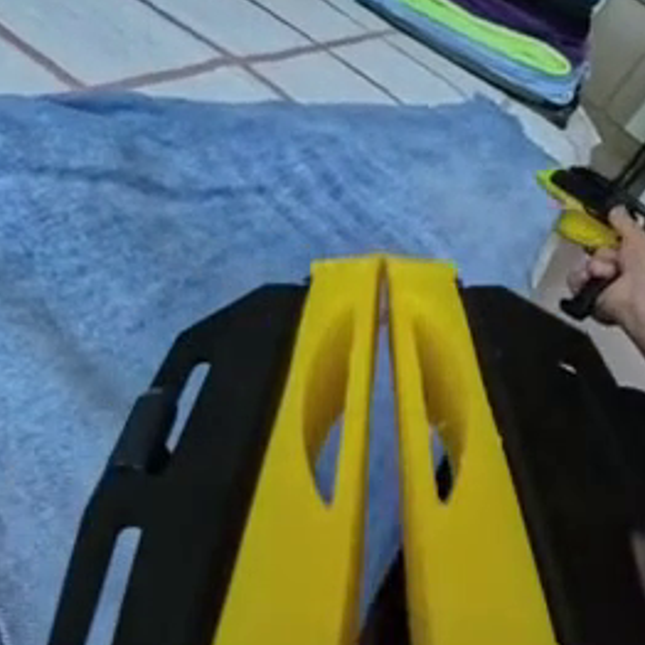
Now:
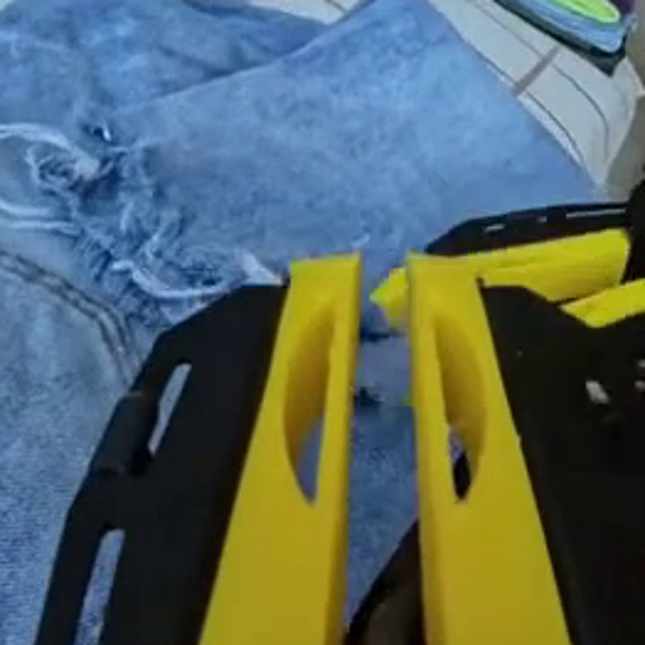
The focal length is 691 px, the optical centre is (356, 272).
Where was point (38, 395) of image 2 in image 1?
out of view
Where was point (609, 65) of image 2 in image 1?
[561, 117]
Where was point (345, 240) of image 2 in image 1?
hidden
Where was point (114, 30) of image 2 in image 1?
out of view
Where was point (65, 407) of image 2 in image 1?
out of view
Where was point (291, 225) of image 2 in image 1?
hidden
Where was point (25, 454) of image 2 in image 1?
out of view
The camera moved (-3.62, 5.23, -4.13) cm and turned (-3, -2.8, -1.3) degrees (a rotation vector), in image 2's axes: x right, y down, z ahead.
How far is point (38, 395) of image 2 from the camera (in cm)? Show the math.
Match in image 1: out of view, so can't triangulate
Estimated depth ≈ 20.0 cm
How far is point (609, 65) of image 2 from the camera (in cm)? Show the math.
Match in image 1: (561, 117)
Lens distortion: too large to triangulate
Estimated depth ≈ 114.9 cm
